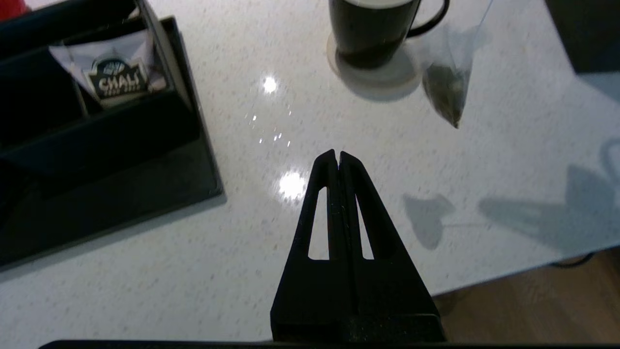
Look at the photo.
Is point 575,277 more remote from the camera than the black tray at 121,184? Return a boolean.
True
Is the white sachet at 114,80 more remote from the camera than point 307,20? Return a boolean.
False
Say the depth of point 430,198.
Roughly 30.6 cm.
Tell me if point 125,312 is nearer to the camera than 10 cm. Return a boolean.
False
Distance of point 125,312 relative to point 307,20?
About 37.6 cm, straight-line.
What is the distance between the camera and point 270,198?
I'd estimate 31.2 cm.
